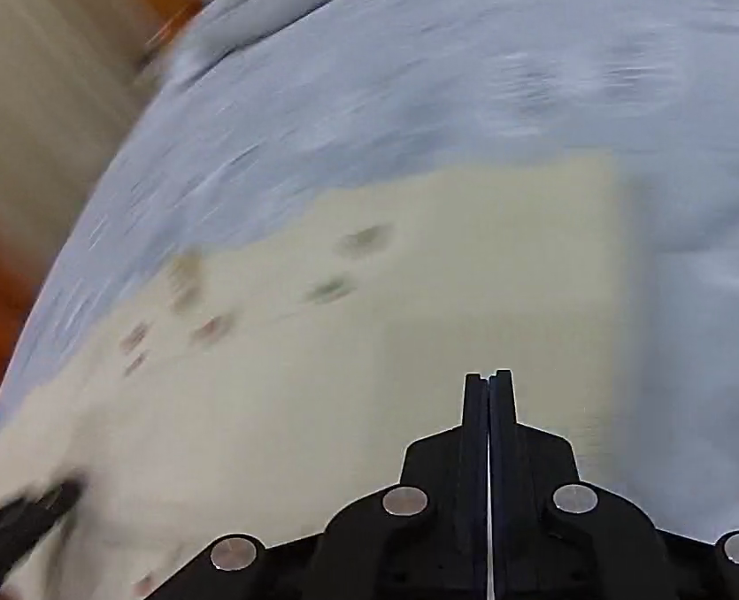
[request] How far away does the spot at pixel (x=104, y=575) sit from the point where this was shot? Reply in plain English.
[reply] I'd say 29 centimetres.
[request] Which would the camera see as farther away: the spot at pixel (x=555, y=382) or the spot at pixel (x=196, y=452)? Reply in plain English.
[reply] The spot at pixel (x=196, y=452) is deeper.
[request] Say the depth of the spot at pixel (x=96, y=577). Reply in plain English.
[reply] Roughly 30 centimetres from the viewpoint.
